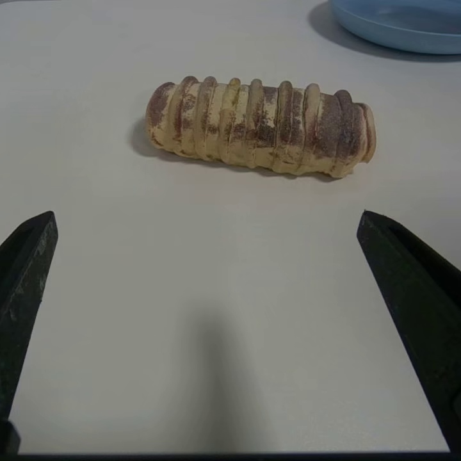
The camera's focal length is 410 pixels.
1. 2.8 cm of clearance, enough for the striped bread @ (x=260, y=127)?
No
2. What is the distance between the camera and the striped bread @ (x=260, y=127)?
Roughly 24.7 cm
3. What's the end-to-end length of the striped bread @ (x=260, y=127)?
Roughly 14.3 cm
